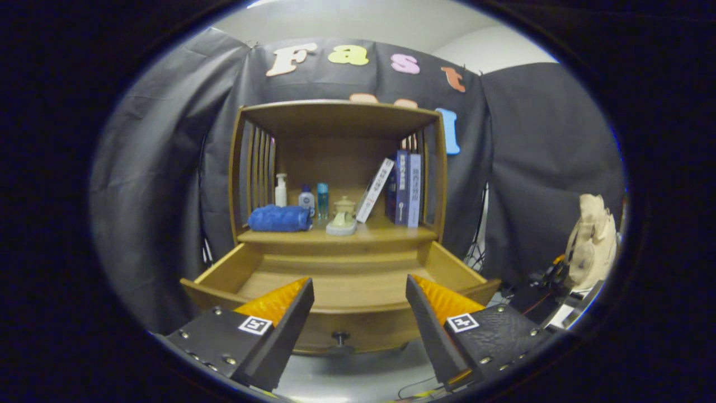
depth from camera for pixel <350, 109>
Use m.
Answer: Estimated at 0.407 m.
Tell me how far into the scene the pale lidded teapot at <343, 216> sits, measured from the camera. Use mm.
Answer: That's 481 mm.
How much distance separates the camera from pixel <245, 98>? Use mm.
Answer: It's roughly 612 mm from the lens.
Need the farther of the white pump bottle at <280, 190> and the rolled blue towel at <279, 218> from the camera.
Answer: The white pump bottle sits farther back.
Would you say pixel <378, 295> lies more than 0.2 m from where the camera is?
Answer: yes
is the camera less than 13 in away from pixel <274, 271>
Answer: no
